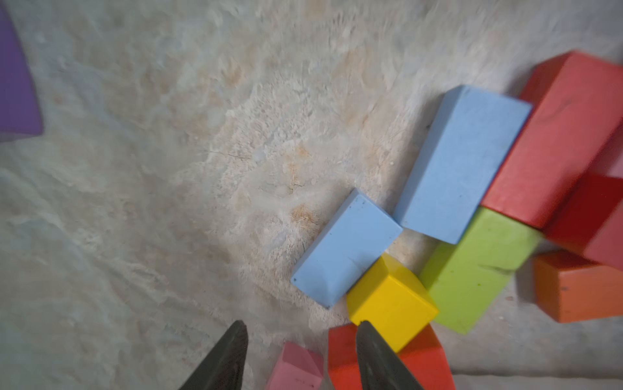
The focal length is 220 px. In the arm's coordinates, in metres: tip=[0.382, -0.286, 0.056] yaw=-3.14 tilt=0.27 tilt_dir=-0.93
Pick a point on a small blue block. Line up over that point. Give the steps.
Small blue block: pixel (360, 232)
Going straight down, the gripper lands at: (309, 292)
Offset right in the image ≈ 0.025 m
Offset up in the image ≈ 0.033 m
Image right, in the arm's axes = (cos(yaw), sin(yaw)) = (cos(-3.14), sin(-3.14)) = (-1.000, -0.002)
Image up, in the arm's axes = (-sin(yaw), cos(yaw)) = (0.002, -1.000)
Move = offset right × image right + offset up × image up = 0.025 × (-1.000, -0.002) + 0.033 × (0.002, -1.000) = (-0.025, -0.033) m
Target = tip + move = (0.382, -0.286) + (-0.025, -0.033) = (0.357, -0.319) m
Length of the move = √((-0.025)² + (-0.033)²) = 0.041 m
Lined up before moving (within 0.02 m)? 0.041 ≥ 0.02, so no
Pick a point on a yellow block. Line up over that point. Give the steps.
Yellow block: pixel (388, 298)
Going straight down, the gripper lands at: (309, 292)
Offset right in the image ≈ 0.038 m
Offset up in the image ≈ 0.009 m (as if seen from straight overhead; perspective puts the point's pixel below the landing spot)
Image right, in the arm's axes = (cos(yaw), sin(yaw)) = (cos(-3.14), sin(-3.14)) = (-1.000, -0.002)
Image up, in the arm's axes = (-sin(yaw), cos(yaw)) = (0.002, -1.000)
Move = offset right × image right + offset up × image up = 0.038 × (-1.000, -0.002) + 0.009 × (0.002, -1.000) = (-0.038, -0.009) m
Target = tip + move = (0.382, -0.286) + (-0.038, -0.009) = (0.344, -0.295) m
Length of the move = √((-0.038)² + (-0.009)²) = 0.039 m
Lined up before moving (within 0.02 m)? 0.039 ≥ 0.02, so no
